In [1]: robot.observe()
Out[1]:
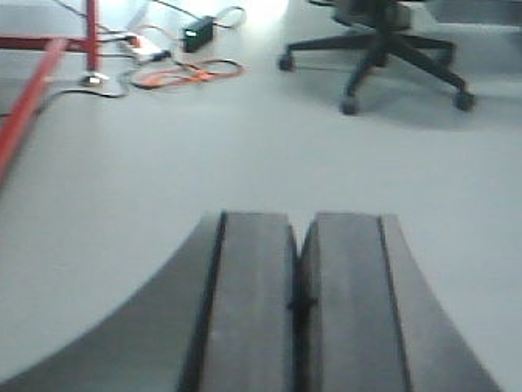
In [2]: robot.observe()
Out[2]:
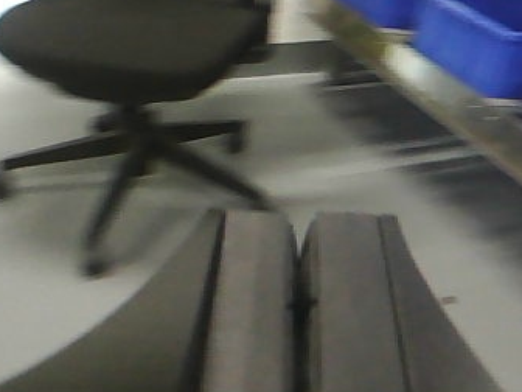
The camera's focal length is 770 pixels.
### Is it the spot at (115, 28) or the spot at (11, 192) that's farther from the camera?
the spot at (11, 192)

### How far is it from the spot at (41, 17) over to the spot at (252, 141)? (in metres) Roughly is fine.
Best guess: 0.8 metres.

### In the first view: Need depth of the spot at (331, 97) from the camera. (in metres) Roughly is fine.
It's roughly 2.4 metres from the lens.

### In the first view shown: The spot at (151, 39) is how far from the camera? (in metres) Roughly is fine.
Roughly 2.8 metres from the viewpoint.

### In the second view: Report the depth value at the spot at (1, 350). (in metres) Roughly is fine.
1.4 metres.

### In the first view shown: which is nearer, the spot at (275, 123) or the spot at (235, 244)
It looks like the spot at (235, 244) is nearer.

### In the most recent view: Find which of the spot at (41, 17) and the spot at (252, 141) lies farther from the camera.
The spot at (252, 141), I'd say.

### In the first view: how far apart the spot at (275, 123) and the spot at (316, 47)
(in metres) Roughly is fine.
approx 0.4 metres

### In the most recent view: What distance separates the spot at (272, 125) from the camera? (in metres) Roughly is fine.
It's about 2.3 metres away.

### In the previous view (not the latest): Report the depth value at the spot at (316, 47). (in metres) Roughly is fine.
I'd say 2.5 metres.

